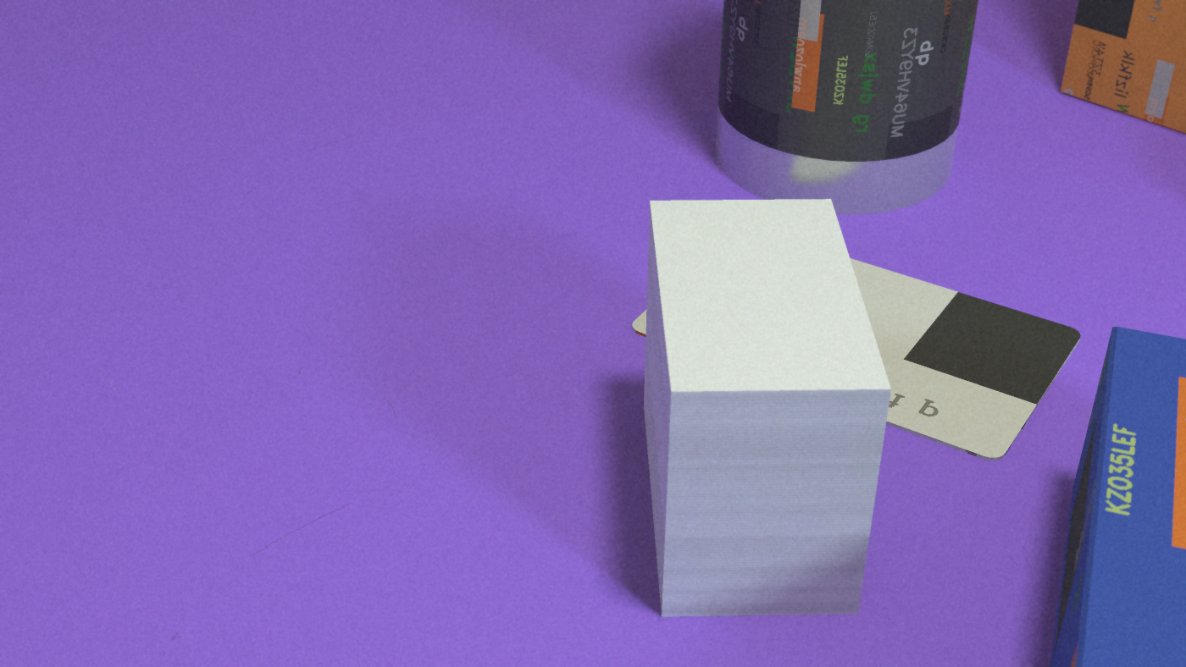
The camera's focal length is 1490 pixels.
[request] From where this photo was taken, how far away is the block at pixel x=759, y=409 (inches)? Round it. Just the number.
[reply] 9
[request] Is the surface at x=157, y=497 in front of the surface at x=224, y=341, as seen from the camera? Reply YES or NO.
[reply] YES
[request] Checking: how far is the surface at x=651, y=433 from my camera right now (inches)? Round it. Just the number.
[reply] 11
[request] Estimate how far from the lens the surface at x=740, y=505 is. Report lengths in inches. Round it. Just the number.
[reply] 10
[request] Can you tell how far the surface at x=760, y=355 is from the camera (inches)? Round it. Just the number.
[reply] 9
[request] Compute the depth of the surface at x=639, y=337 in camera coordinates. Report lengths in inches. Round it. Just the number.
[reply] 13
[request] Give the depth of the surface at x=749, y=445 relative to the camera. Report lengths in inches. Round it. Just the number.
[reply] 9
